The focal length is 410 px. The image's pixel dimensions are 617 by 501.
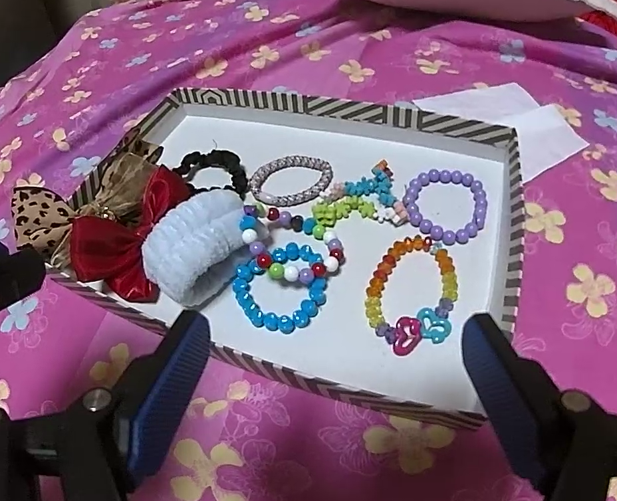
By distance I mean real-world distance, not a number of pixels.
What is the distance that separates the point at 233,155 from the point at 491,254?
0.715 ft

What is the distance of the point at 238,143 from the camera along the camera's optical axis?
36.5 centimetres

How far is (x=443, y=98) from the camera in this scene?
379mm

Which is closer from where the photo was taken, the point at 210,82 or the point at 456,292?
the point at 456,292

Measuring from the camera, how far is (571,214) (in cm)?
27.2

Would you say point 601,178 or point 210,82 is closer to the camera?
point 601,178

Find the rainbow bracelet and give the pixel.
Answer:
(411,288)

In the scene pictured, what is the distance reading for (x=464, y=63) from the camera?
1.392ft

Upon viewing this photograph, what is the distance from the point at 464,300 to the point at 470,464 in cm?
10.3

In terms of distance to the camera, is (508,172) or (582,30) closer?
(508,172)

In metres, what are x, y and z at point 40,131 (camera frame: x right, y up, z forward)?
(-0.376, 0.153, 0.458)

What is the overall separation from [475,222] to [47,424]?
0.273 metres

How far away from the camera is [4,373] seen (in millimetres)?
243

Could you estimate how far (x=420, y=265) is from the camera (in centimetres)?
26.2

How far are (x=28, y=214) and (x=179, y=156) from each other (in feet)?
0.514

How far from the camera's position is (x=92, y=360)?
0.246m

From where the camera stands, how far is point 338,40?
479 millimetres

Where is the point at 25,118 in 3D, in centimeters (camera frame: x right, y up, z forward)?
(-44.6, 19.1, 49.8)
